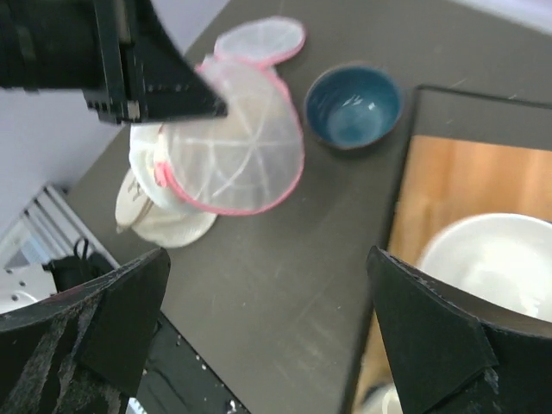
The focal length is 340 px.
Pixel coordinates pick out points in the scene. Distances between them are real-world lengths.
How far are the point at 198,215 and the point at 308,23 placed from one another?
40.8cm

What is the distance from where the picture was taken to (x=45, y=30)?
0.184 m

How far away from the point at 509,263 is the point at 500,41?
17.96 inches

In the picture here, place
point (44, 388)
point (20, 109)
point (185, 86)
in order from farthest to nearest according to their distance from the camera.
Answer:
1. point (20, 109)
2. point (185, 86)
3. point (44, 388)

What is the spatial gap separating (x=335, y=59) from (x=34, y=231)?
669mm

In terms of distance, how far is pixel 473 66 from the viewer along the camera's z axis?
515 millimetres

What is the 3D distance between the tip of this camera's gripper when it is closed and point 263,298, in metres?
0.376

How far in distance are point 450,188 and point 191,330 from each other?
0.419 metres

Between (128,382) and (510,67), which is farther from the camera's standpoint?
(510,67)

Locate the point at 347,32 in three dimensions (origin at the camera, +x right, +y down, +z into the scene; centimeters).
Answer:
(12.7, -31.6, 59.6)

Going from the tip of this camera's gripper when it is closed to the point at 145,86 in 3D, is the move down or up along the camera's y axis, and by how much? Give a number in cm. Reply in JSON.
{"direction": "up", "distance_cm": 10.6}

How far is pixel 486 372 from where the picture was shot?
68mm

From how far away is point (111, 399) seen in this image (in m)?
0.097

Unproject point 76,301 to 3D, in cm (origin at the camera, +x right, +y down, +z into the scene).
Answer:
(-5.1, 2.4, 8.6)

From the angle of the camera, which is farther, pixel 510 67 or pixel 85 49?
pixel 510 67

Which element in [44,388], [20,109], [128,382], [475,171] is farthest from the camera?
[20,109]

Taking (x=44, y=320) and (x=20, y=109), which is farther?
(x=20, y=109)

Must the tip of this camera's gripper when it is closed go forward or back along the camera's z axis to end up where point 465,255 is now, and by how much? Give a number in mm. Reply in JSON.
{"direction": "forward", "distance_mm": 82}

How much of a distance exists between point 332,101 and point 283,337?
369mm

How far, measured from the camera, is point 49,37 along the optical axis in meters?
0.186

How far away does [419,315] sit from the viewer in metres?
0.098

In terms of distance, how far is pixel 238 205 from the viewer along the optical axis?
1.110ft

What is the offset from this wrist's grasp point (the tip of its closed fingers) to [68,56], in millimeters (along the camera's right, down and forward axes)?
(-118, -110, 46)

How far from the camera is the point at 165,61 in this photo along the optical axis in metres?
0.244

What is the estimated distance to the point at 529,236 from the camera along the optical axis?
0.222 m

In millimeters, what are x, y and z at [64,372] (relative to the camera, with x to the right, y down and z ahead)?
(-47, 36, 74)

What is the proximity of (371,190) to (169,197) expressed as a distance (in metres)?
0.299
